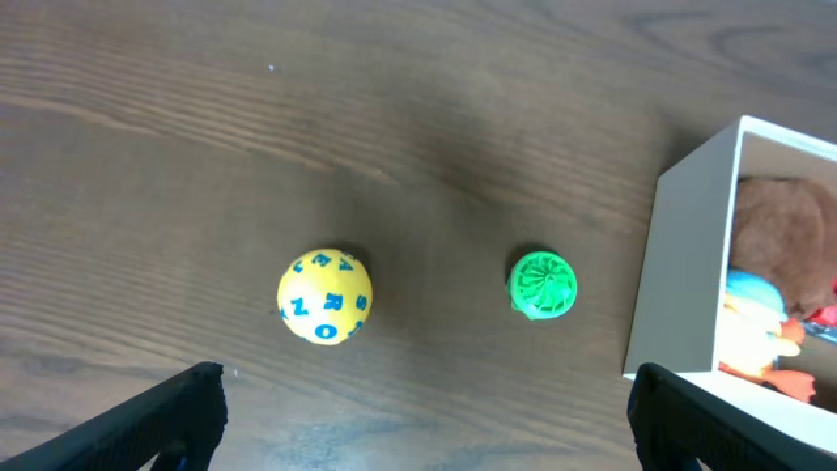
In this wrist-cam shot, is the brown plush toy @ (782, 249) on the left or the right side of the fingers?
right

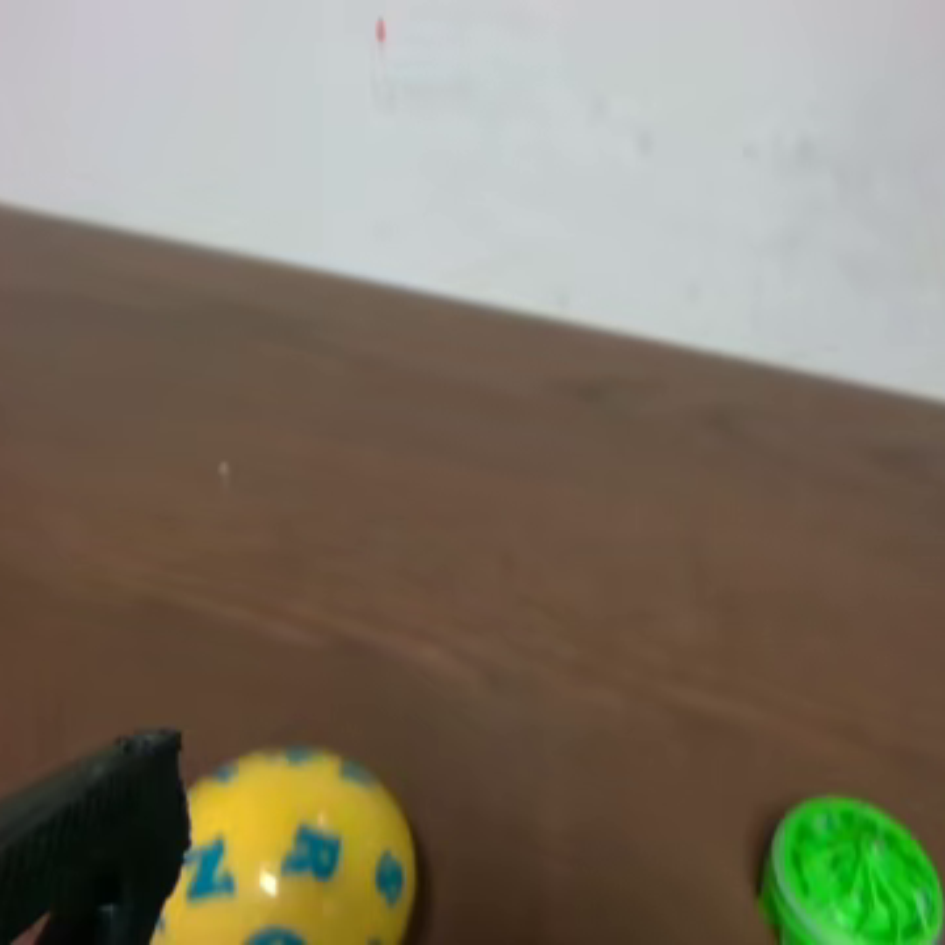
In this wrist-cam shot, is the green disc @ (851, 888) on the left or the right side of the fingers?
right

